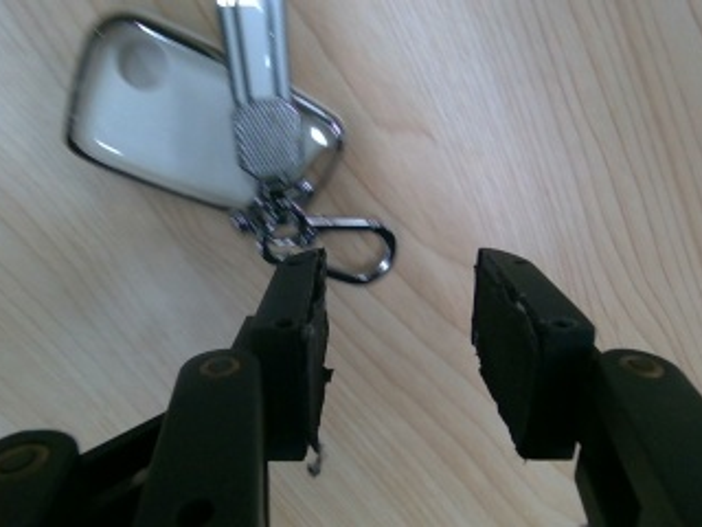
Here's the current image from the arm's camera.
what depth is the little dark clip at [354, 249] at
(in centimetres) 15.3cm.
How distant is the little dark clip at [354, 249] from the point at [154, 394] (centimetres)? 8.8cm.
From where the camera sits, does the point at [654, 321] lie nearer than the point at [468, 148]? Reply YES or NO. NO.
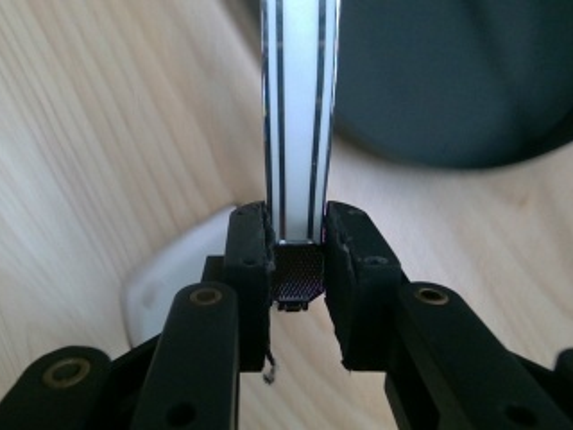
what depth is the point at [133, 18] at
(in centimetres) 16.1cm.
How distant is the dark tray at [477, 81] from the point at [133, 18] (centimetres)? 15.0cm.
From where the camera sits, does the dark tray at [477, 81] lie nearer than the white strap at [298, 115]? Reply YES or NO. NO.
